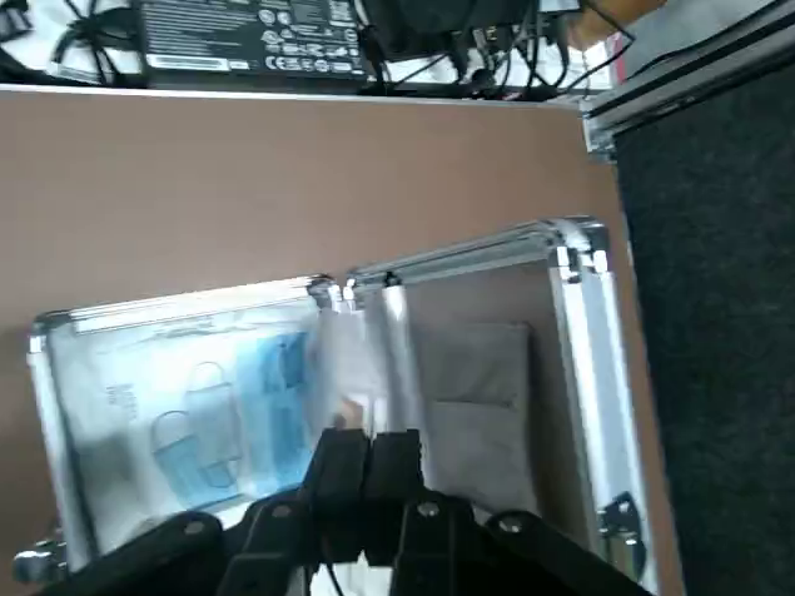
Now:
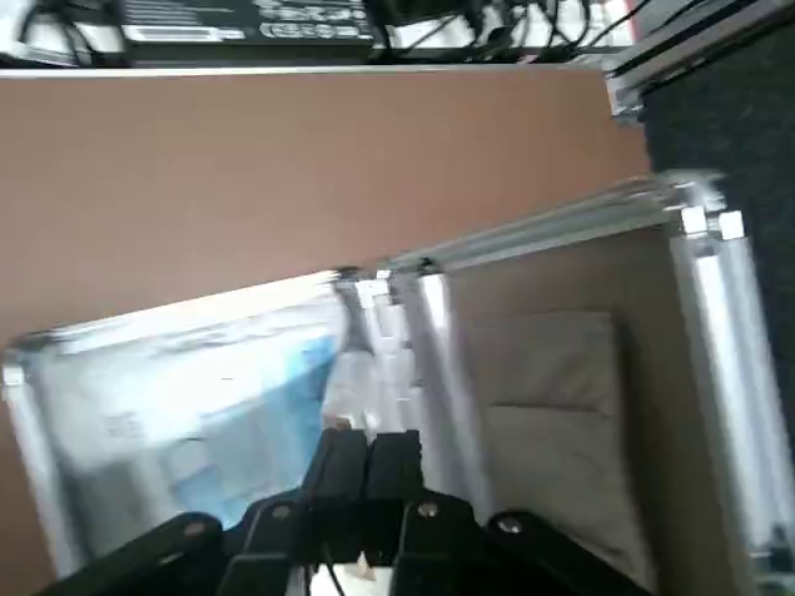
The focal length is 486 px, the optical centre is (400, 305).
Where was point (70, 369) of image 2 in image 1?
[80, 345]
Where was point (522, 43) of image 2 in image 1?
[505, 82]
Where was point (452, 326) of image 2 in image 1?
[407, 331]
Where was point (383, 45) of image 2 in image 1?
[376, 79]
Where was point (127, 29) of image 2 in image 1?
[147, 57]
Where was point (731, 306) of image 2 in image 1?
[592, 323]
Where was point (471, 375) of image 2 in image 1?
[421, 374]
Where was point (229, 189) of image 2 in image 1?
[227, 199]
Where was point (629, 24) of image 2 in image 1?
[609, 69]
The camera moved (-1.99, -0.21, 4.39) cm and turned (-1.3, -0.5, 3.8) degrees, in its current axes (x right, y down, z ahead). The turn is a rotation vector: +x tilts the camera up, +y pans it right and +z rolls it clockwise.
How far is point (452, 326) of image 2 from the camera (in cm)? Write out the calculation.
Same point in image 1: (407, 331)
Lens distortion: small
Without the rotation = (407, 331) rotated by (1.3, 0.5, -3.8) degrees = (413, 319)
Disparity in x = 413 - 452 = -39 px
Pixels from centre = 413 - 400 = 13 px
Depth = (focal length * move right - pixels from centre * move ahead) / disparity = (486 * (-1.99) - 13 * 4.39) / (-39) = (-967.14 - 57.07) / (-39) = -1024.21 / (-39) = 26.3 cm
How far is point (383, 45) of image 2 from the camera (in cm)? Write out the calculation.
Same point in image 1: (376, 79)
Lens distortion: small
Without the rotation = (376, 79) rotated by (1.3, 0.5, -3.8) degrees = (365, 68)
Disparity in y = 68 - 45 = 23 px
Pixels from centre = 68 - 305 = -237 px
Depth = (focal length * move down - pixels from centre * move ahead) / disparity = (486 * (-0.21) - (-237) * 4.39) / 23 = (-102.06 - (-1040.43)) / 23 = 938.37 / 23 = 40.8 cm
